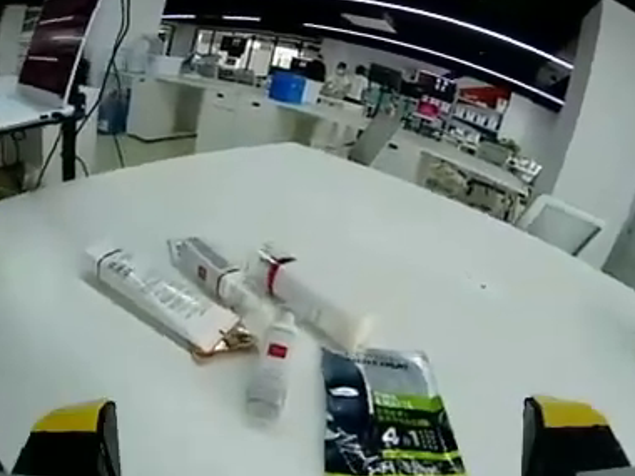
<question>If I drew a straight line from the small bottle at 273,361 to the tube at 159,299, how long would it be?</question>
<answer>4.9 in</answer>
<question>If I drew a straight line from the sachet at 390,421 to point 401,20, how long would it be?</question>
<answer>231.7 in</answer>
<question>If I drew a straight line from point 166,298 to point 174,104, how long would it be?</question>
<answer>142.2 in</answer>
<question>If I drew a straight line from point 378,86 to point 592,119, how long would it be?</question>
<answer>147.0 in</answer>
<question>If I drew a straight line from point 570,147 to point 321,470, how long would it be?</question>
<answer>102.8 in</answer>
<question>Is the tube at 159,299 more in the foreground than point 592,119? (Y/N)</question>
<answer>Y</answer>
